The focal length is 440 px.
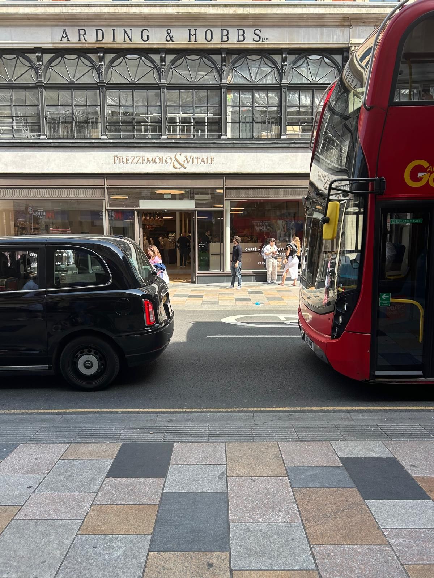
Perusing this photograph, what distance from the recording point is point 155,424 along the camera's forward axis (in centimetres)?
453

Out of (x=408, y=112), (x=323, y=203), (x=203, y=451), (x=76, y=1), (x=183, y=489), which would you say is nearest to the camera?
(x=183, y=489)

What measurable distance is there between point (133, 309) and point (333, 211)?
2.66 m

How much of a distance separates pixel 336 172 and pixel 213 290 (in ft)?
33.2

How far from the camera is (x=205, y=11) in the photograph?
15.5m

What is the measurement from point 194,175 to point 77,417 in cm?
1302

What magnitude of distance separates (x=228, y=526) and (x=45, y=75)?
17293 millimetres

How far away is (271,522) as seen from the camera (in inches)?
113

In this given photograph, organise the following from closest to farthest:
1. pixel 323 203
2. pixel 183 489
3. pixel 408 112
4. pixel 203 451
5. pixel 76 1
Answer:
pixel 183 489
pixel 203 451
pixel 408 112
pixel 323 203
pixel 76 1

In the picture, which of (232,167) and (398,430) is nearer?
(398,430)

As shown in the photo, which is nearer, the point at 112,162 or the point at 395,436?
the point at 395,436

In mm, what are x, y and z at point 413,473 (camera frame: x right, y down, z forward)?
(1563, 1468, 3500)

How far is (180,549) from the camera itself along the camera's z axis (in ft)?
8.69

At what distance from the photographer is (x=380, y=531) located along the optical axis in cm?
279

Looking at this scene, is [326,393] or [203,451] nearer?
[203,451]

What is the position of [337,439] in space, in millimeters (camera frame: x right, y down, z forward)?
(1138, 1417, 4152)

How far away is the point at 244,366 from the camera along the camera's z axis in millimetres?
6664

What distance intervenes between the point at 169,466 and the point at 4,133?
1637 centimetres

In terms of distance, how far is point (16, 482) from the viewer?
11.1 ft

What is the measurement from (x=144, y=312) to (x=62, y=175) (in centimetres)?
1257

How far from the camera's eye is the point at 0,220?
16.8 m

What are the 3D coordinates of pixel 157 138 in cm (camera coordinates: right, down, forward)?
(-222, -556, 1630)

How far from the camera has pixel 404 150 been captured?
4801 millimetres
